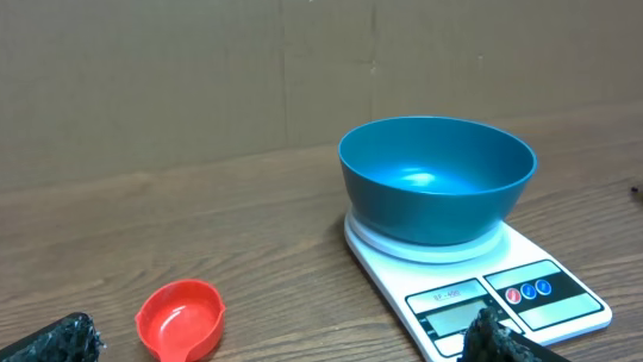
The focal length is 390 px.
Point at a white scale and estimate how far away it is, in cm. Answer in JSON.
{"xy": [439, 282], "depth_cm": 31.3}
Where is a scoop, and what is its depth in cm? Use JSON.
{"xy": [180, 316], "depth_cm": 31.2}
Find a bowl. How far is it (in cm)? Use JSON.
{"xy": [439, 172], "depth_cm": 41.7}
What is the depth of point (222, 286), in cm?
35.8
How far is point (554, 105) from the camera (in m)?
0.728
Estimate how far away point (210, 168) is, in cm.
58.8
